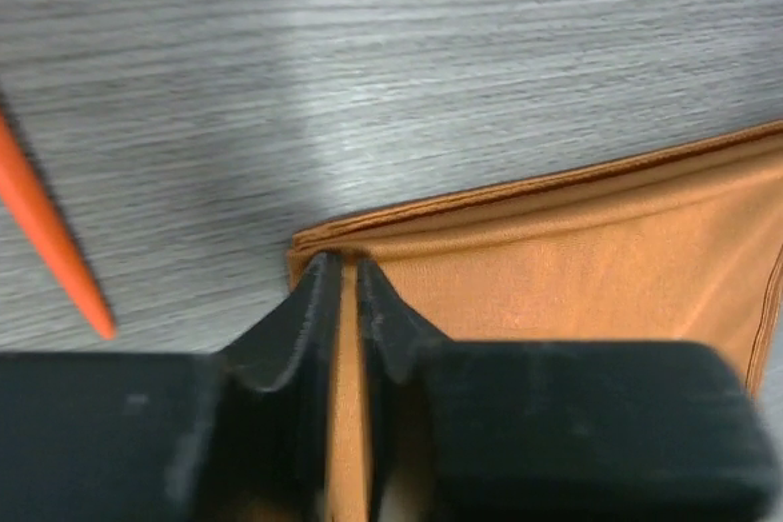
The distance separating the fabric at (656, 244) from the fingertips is 13.6cm.
